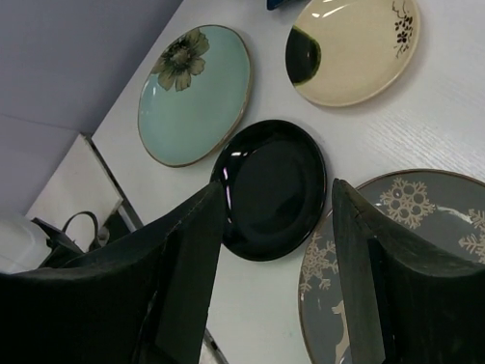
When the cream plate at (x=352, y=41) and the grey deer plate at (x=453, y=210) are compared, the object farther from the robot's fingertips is the cream plate.
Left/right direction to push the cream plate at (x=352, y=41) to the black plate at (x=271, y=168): left.
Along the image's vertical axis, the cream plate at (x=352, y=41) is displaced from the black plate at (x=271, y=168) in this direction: up.
